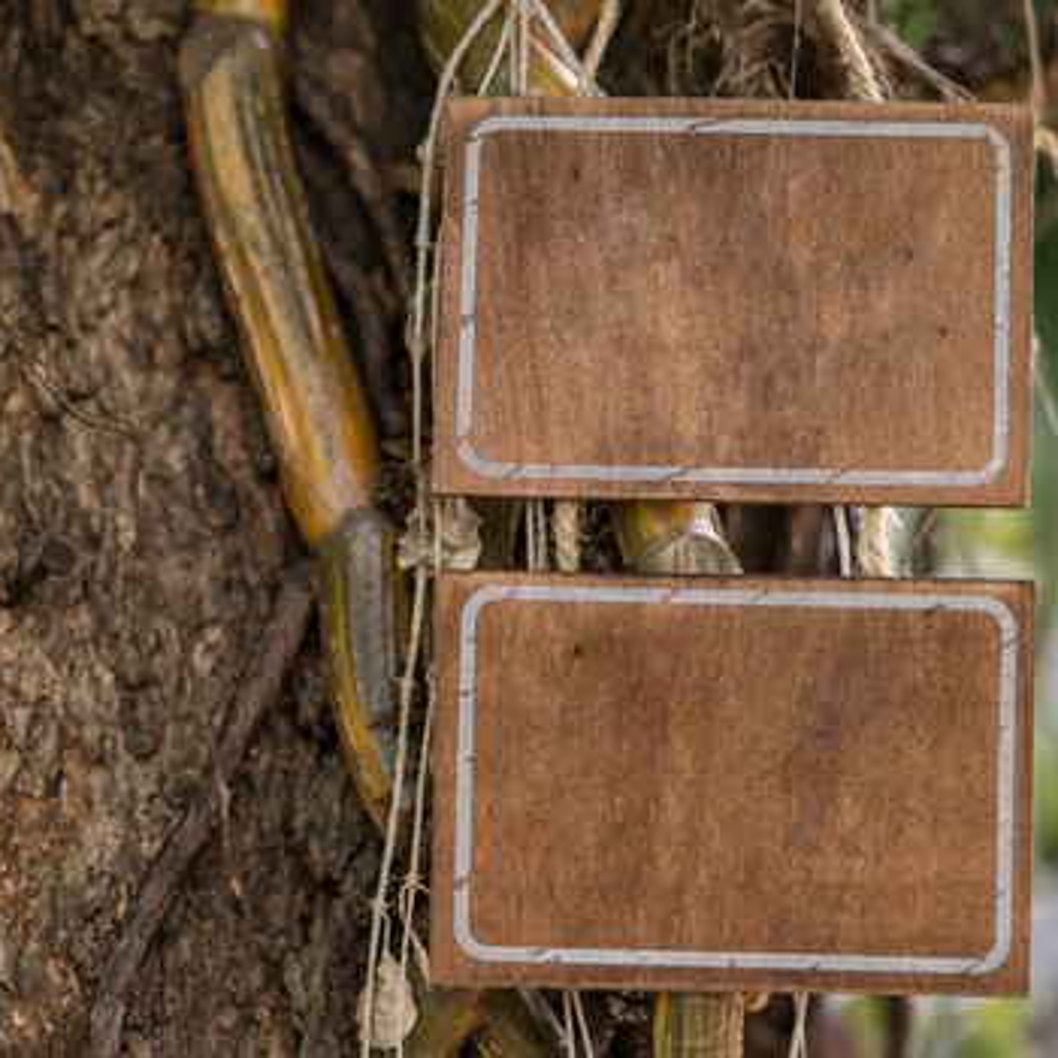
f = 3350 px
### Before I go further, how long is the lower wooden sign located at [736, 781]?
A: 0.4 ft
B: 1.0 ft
B

